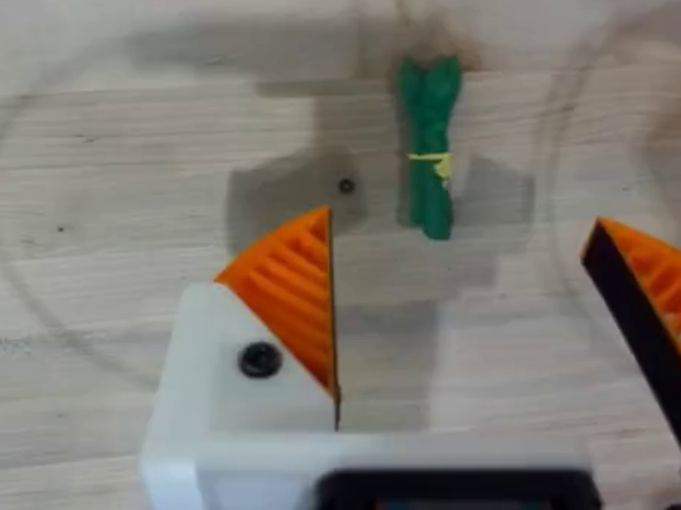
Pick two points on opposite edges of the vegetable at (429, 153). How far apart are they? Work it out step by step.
True size ≈ 9.9 cm
Edge pixels: (429, 63), (429, 238)
Size in pixels = 238 - 63 = 175 px
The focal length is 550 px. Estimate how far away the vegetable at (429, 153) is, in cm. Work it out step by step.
Distance from the camera = focal length · true size / size in pixels = 550 · 9.9 / 175 = 31.1 cm
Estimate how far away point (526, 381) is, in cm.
36.0
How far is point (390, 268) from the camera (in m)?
0.34
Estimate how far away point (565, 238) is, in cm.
34.7
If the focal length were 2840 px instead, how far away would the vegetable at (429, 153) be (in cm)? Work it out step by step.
Distance from the camera = focal length · true size / size in pixels = 2840 · 9.9 / 175 = 160.7 cm
